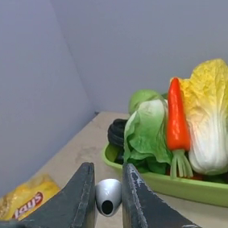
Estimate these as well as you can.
**Question:** Judge whether the small white earbud at column 107, row 197 lies more than 10 centimetres away from the camera. True or false?
**Answer:** True.

**Question:** Distance of the surface at column 153, row 11 from camera < 51 centimetres? True or false?
**Answer:** False.

**Question:** If you stretched a string from the small white earbud at column 107, row 197 straight to the surface at column 164, row 151, how long would it be, in centimeters?
**Answer:** Approx. 44 centimetres.

**Question:** Give the depth of the surface at column 164, row 151 relative to the camera. Give it in centimeters.
**Answer:** Approx. 57 centimetres.

**Question:** Between the surface at column 89, row 82 and the surface at column 138, row 144, which is nearer the lens?
**Answer:** The surface at column 138, row 144.

**Question:** What is the depth value of the surface at column 56, row 65, in centimeters?
**Answer:** Approx. 94 centimetres.

**Question:** At what distance from the camera does the surface at column 224, row 168 appear, in centimeters?
**Answer:** Approx. 55 centimetres.

